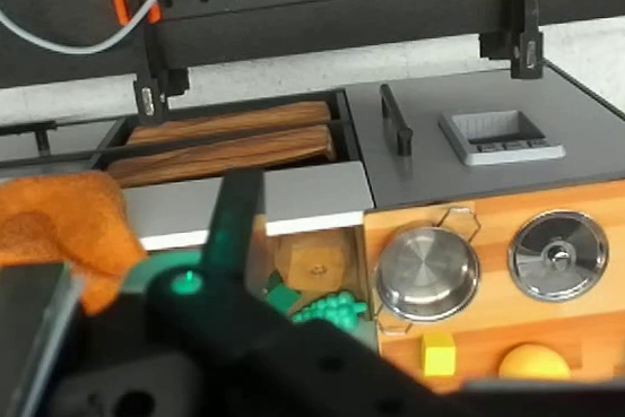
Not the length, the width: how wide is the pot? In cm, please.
roughly 9.9 centimetres
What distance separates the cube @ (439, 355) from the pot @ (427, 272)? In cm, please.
roughly 8.3 centimetres
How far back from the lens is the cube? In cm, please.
roughly 80.3 centimetres
